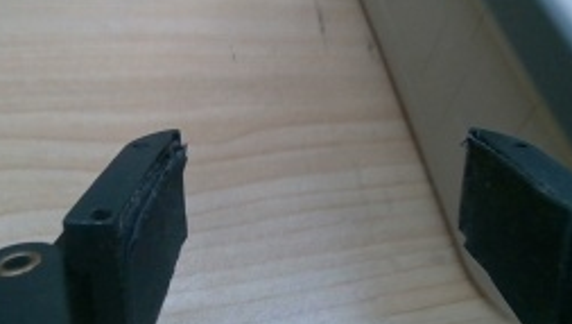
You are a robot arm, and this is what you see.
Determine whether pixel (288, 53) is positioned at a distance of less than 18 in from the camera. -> Yes
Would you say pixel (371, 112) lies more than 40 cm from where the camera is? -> No
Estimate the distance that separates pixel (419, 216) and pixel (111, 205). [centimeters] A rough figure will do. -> roughly 13 cm
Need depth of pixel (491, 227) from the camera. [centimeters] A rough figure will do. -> It's roughly 9 cm from the lens.
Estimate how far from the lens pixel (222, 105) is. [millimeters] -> Somewhere near 195 mm.
